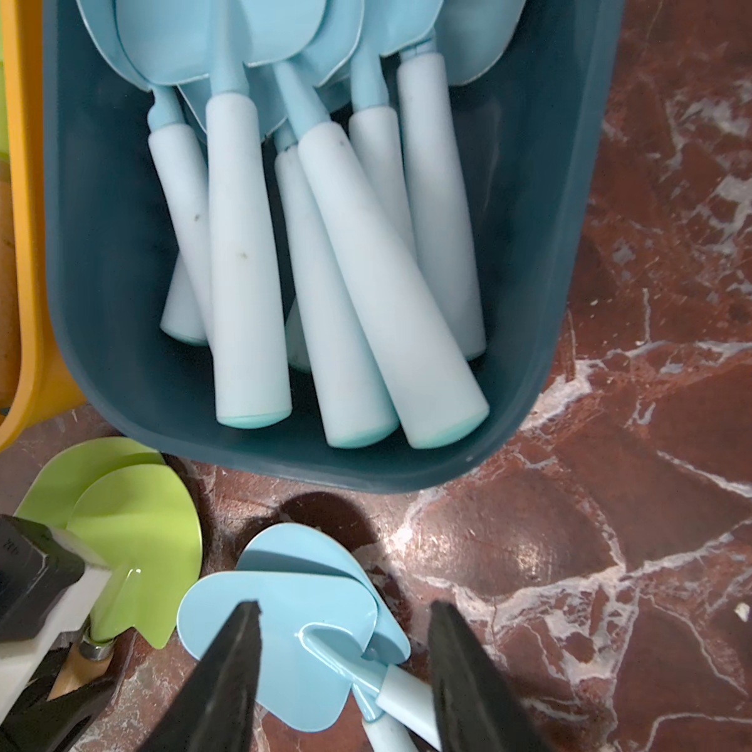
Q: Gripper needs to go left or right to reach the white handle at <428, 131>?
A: right
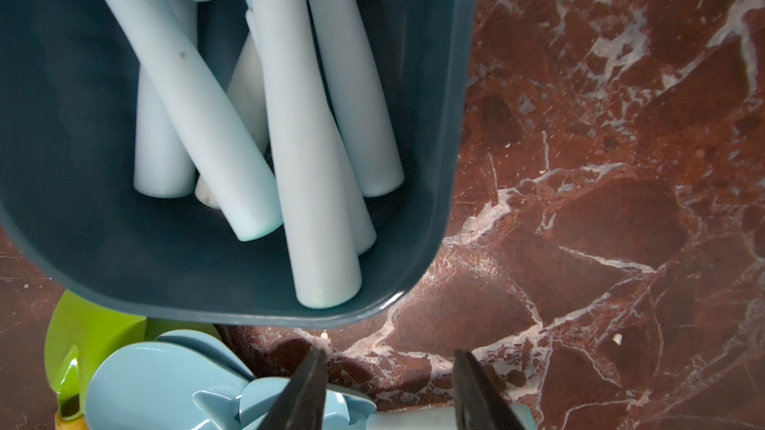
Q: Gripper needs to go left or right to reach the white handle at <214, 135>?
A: left
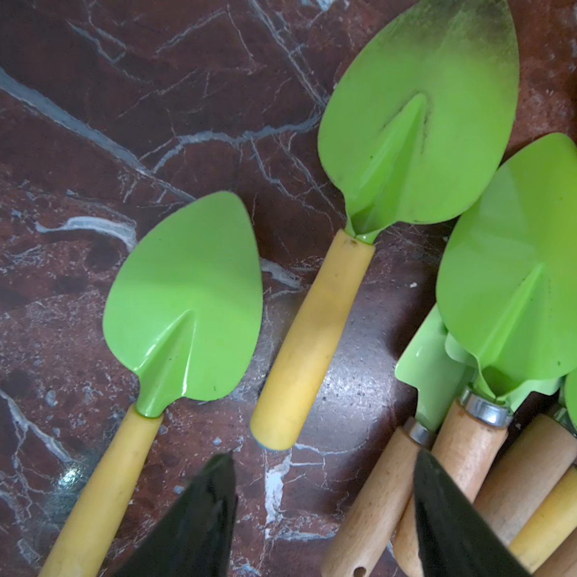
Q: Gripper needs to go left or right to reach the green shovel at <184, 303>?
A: left
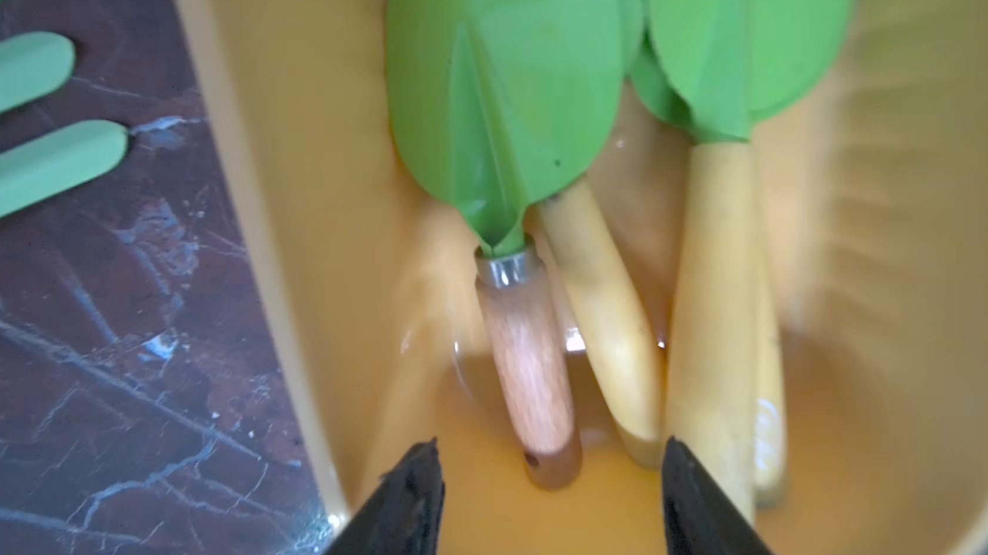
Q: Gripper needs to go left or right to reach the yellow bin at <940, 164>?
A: right
